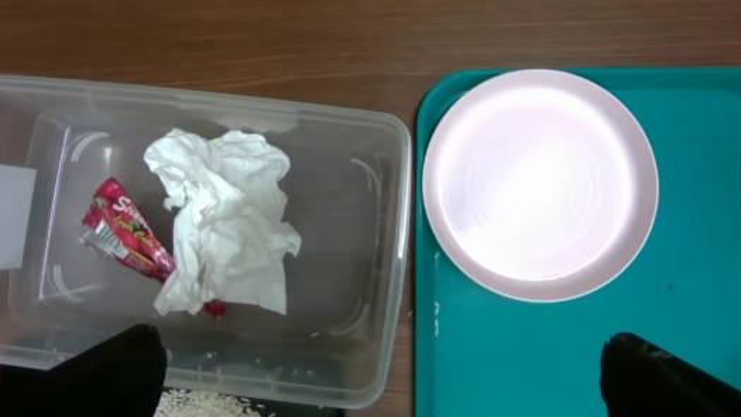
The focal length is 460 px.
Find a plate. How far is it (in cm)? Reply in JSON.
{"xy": [542, 184], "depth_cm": 38.4}
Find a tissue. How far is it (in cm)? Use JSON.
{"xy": [219, 173], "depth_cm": 34.9}
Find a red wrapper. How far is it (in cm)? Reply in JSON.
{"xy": [119, 235], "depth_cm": 35.2}
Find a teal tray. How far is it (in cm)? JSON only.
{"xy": [507, 363], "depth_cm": 37.2}
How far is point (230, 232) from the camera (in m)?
0.325
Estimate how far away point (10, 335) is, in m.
0.346
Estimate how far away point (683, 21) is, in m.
0.397
